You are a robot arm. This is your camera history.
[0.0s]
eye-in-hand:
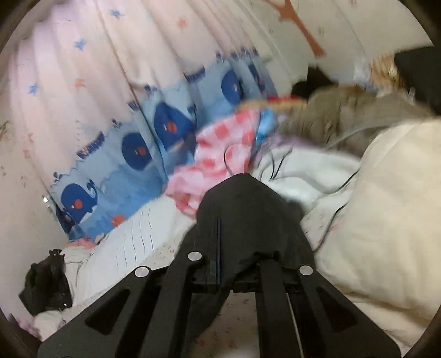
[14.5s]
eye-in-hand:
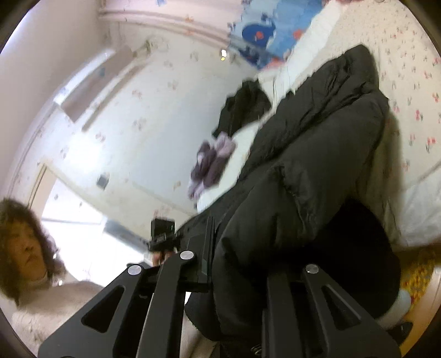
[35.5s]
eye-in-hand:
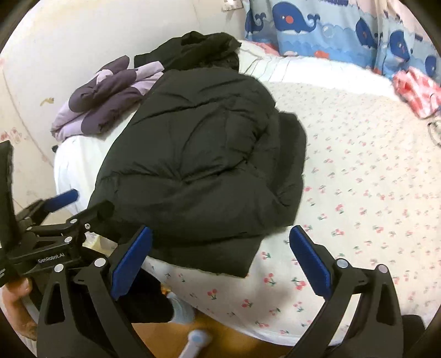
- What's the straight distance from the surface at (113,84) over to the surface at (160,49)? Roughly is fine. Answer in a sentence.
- The Euclidean distance from the surface at (113,84) to the surface at (160,49) measures 496 millimetres.
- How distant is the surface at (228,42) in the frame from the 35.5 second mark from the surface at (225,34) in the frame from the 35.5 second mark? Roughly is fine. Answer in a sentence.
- The surface at (225,34) in the frame from the 35.5 second mark and the surface at (228,42) in the frame from the 35.5 second mark sit about 51 millimetres from each other.
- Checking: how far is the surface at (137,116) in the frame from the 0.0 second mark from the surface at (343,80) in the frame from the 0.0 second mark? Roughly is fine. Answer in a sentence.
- distance from the surface at (137,116) in the frame from the 0.0 second mark to the surface at (343,80) in the frame from the 0.0 second mark is roughly 1083 millimetres
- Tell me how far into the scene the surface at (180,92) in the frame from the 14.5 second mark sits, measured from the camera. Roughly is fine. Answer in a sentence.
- The surface at (180,92) in the frame from the 14.5 second mark has a depth from the camera of 1484 millimetres.
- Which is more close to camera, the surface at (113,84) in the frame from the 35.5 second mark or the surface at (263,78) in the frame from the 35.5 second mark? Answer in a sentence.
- Between the surface at (113,84) in the frame from the 35.5 second mark and the surface at (263,78) in the frame from the 35.5 second mark, the lens is nearest to the surface at (113,84) in the frame from the 35.5 second mark.
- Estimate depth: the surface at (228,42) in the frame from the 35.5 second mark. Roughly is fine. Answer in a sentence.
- From where the picture was taken, the surface at (228,42) in the frame from the 35.5 second mark is about 594 millimetres away.
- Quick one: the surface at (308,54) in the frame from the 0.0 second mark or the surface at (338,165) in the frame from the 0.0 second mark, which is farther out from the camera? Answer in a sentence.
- Checking the surface at (338,165) in the frame from the 0.0 second mark against the surface at (308,54) in the frame from the 0.0 second mark, the farther from the camera turns out to be the surface at (308,54) in the frame from the 0.0 second mark.
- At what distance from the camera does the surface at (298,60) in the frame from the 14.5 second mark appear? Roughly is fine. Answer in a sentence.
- The depth of the surface at (298,60) in the frame from the 14.5 second mark is 770 millimetres.
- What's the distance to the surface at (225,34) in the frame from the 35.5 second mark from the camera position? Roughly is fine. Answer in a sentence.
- The surface at (225,34) in the frame from the 35.5 second mark lies at roughly 578 millimetres from the camera.
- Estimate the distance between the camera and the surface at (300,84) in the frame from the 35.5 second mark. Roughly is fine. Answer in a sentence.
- Seen from the camera, the surface at (300,84) in the frame from the 35.5 second mark lies at a depth of 631 millimetres.
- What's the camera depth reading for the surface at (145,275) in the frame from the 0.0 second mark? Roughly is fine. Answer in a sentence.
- Measured from the camera, the surface at (145,275) in the frame from the 0.0 second mark is 65 millimetres away.
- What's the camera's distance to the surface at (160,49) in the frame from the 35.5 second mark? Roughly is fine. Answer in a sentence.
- Seen from the camera, the surface at (160,49) in the frame from the 35.5 second mark lies at a depth of 625 millimetres.
